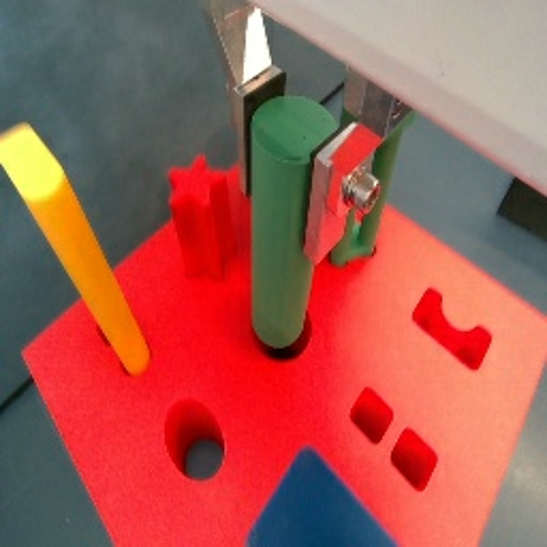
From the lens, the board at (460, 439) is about 0.17 meters away.
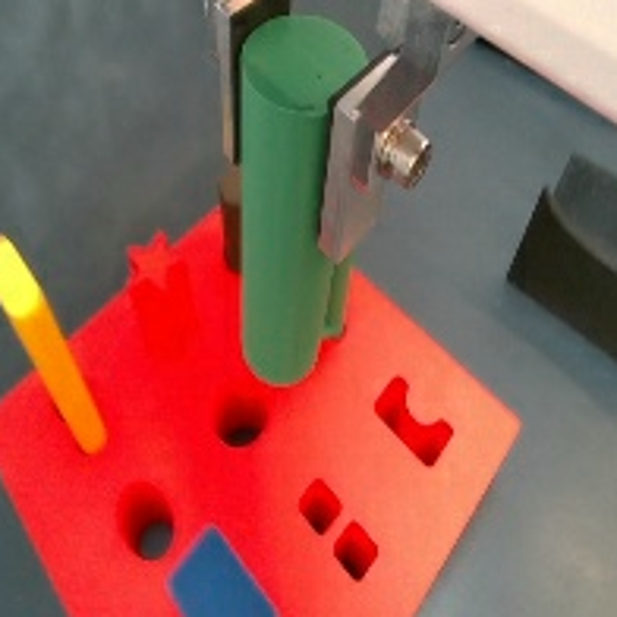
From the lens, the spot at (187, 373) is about 0.31 meters away.
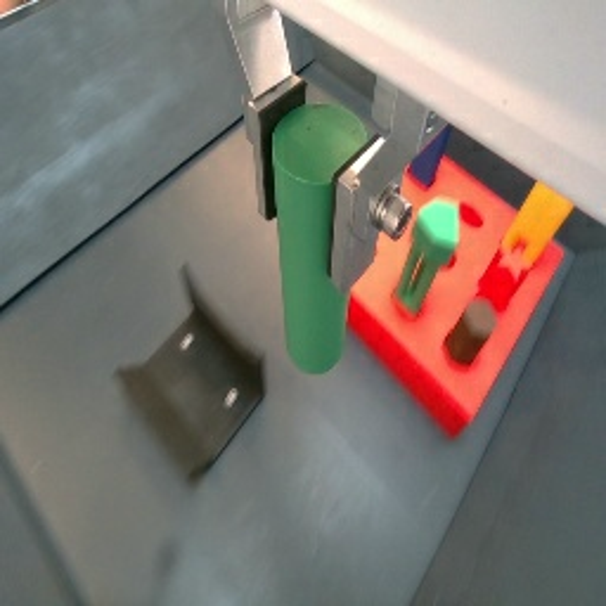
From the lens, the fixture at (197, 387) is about 0.41 meters away.
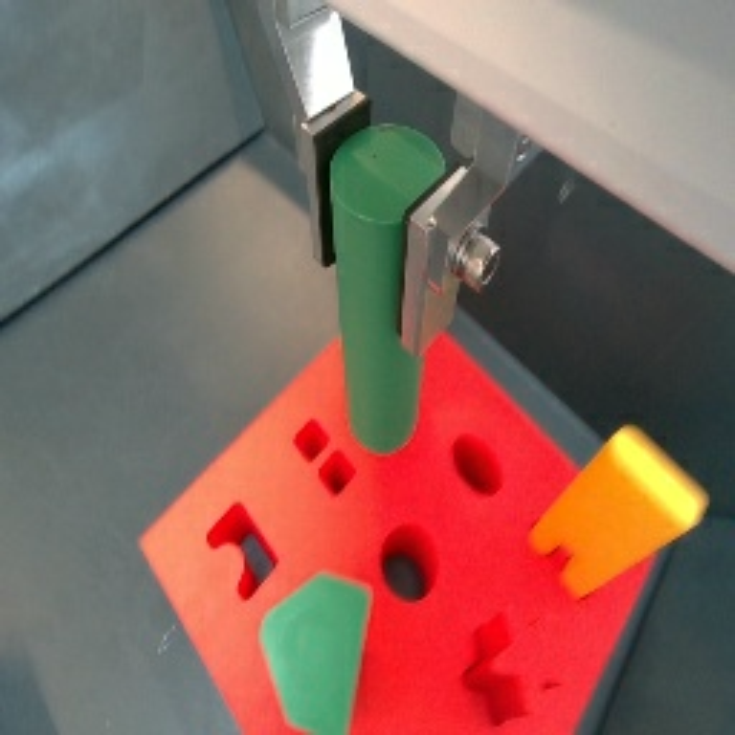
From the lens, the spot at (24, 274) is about 0.40 meters away.
